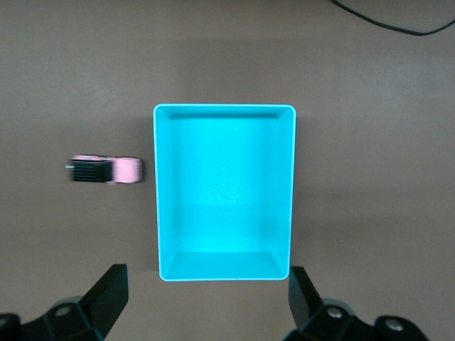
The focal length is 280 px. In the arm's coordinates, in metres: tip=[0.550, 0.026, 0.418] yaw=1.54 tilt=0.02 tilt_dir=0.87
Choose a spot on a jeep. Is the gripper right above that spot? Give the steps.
Jeep: at (107, 171)
Spot straight below the gripper: (219, 175)
Error right in the image ≈ -0.213 m
Error up in the image ≈ 0.015 m
Image right, in the arm's axes = (cos(yaw), sin(yaw)) = (cos(1.54), sin(1.54)) = (0.031, 1.000)
Image up, in the arm's axes = (-sin(yaw), cos(yaw)) = (-1.000, 0.031)
Move = error right × image right + error up × image up = -0.213 × (0.031, 1.000) + 0.015 × (-1.000, 0.031) = (-0.022, -0.213) m
Target = tip + move = (0.550, 0.026) + (-0.022, -0.213) = (0.528, -0.187) m
Distance to move = √((-0.022)² + (-0.213)²) = 0.214 m
Lined up (within 0.02 m)? 0.214 ≥ 0.02, so no
